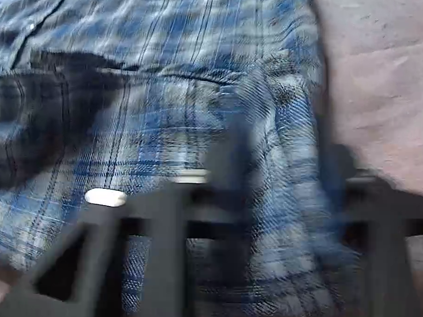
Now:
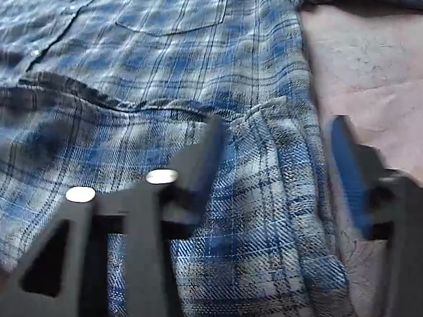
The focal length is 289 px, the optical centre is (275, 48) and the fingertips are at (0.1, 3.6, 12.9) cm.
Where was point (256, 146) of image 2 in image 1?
[256, 109]
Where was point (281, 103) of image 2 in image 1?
[283, 57]
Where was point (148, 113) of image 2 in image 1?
[145, 73]
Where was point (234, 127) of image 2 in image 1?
[233, 92]
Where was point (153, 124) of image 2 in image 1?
[151, 85]
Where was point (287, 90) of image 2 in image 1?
[294, 46]
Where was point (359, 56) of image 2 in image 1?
[368, 14]
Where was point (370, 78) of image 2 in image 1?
[380, 37]
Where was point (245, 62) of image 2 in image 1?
[248, 21]
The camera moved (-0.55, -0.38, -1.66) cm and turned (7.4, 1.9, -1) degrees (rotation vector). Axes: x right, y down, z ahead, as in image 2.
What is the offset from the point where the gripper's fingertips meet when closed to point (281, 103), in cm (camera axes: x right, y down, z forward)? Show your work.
In image 1: (283, 57)
Lens distortion: small
Corrected for the turn = (283, 57) rotated by (-7.4, -1.9, 1) degrees = (273, 95)
Shift in x = 273 - 281 = -8 px, too small to triangulate
Depth by eye: about 16.7 cm
Right of the camera = (x - centre x) * depth / focal length = (281 - 275) * 16.7 / 289 = 0.3 cm
Down from the camera = (y - centre y) * depth / focal length = (103 - 48) * 16.7 / 289 = 3.2 cm
From the fingertips = (right, down, depth) - fingertips = (0.3, 3.2, 16.7) - (0.1, 3.6, 12.9) = (0.2, -0.4, 3.8) cm
Between the fingers? no
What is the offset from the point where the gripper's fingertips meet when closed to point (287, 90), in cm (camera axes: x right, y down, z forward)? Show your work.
In image 1: (294, 46)
Lens distortion: small
Corrected for the turn = (294, 46) rotated by (-7.4, -1.9, 1) degrees = (284, 84)
Shift in y = 84 - 90 = -6 px, too small to triangulate
Depth by eye: about 18.6 cm
Right of the camera = (x - centre x) * depth / focal length = (287 - 275) * 18.6 / 289 = 0.8 cm
Down from the camera = (y - centre y) * depth / focal length = (90 - 48) * 18.6 / 289 = 2.7 cm
From the fingertips = (right, down, depth) - fingertips = (0.8, 2.7, 18.6) - (0.1, 3.6, 12.9) = (0.7, -0.9, 5.7) cm
Between the fingers? no
